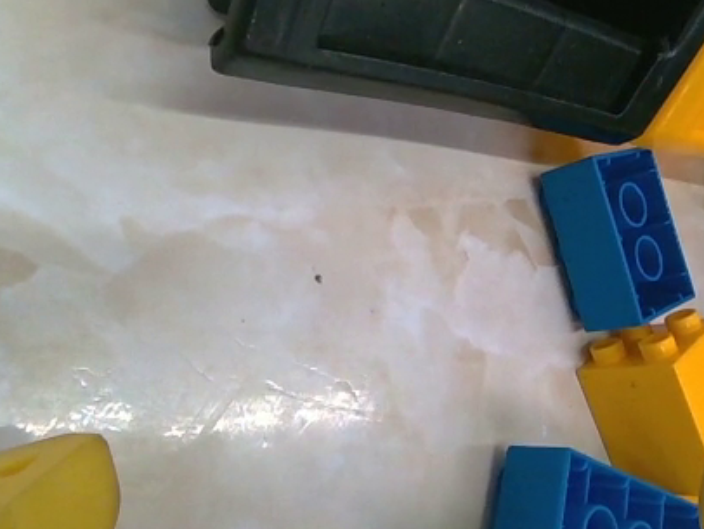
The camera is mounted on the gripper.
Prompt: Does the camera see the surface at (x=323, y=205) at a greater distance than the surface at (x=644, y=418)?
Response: no

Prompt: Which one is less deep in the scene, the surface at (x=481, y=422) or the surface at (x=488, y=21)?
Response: the surface at (x=488, y=21)

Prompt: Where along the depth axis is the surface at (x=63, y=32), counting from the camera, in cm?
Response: 12.9 centimetres

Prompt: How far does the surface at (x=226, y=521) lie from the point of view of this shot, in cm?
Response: 13.1 centimetres

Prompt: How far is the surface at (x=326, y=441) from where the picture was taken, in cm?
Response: 14.6 centimetres

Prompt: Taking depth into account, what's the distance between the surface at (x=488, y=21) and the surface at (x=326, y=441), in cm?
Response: 9.3 centimetres

